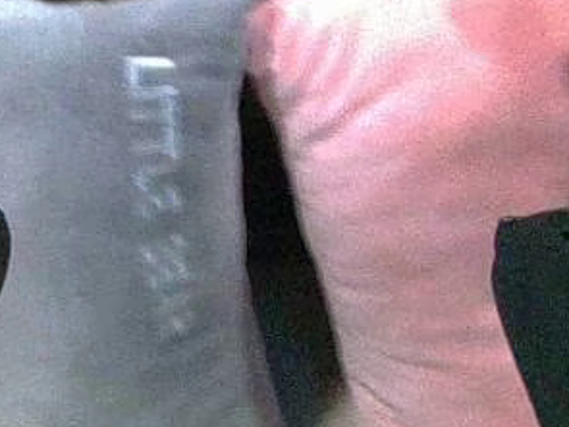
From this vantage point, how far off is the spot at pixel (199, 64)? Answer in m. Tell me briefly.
Around 0.358 metres.
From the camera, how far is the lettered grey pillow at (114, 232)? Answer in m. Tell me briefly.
0.377 metres from the camera.
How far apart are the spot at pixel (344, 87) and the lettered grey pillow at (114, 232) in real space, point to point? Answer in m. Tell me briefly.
0.135 metres
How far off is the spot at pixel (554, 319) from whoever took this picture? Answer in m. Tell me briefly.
Roughly 0.093 metres from the viewpoint.
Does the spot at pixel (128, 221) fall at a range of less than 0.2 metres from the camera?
no
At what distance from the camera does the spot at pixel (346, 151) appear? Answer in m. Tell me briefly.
Somewhere near 0.415 metres.
